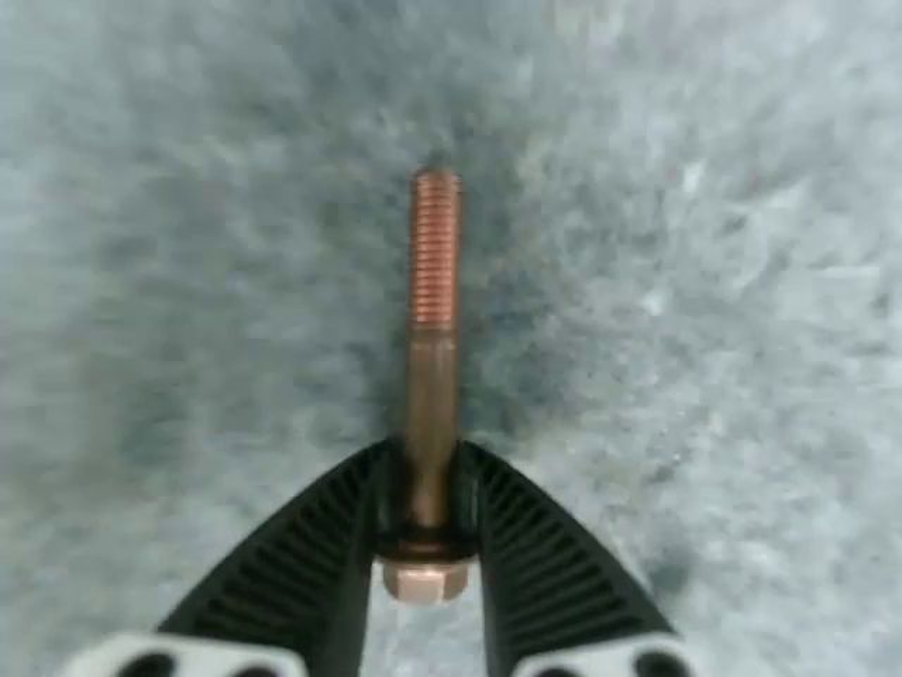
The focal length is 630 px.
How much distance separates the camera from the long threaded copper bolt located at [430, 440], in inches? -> The depth is 4.6 in.
